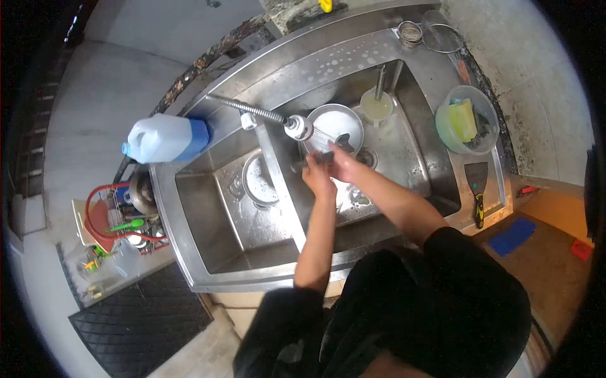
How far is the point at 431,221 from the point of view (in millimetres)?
300

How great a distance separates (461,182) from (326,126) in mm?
535

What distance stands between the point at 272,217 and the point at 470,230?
86.9 cm

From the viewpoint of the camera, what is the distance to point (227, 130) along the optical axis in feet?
2.230

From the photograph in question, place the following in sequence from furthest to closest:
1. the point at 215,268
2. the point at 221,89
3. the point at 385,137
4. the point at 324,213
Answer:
the point at 215,268 > the point at 385,137 > the point at 221,89 > the point at 324,213

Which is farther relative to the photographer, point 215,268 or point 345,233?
point 215,268

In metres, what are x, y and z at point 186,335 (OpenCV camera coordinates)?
(-1.249, 1.526, 1.373)

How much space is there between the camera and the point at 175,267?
5.190ft

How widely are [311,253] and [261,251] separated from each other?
0.692 metres

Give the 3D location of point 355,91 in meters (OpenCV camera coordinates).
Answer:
(0.225, -0.444, 0.731)

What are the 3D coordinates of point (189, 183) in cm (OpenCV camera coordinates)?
(-61.0, -5.6, 91.8)

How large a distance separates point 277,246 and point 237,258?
0.250m

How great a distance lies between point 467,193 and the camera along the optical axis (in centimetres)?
42.1

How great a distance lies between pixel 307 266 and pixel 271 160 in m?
0.353

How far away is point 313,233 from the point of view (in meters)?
0.425

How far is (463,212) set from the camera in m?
0.430

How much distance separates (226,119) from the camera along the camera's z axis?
66.9 cm

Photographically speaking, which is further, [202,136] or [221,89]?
[202,136]

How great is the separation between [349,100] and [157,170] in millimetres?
1029

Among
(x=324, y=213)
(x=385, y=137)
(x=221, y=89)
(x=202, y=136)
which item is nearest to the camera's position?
(x=324, y=213)

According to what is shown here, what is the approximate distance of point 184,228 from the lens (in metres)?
0.794

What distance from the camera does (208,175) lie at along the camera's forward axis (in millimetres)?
1022

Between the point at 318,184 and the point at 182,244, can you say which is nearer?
the point at 318,184
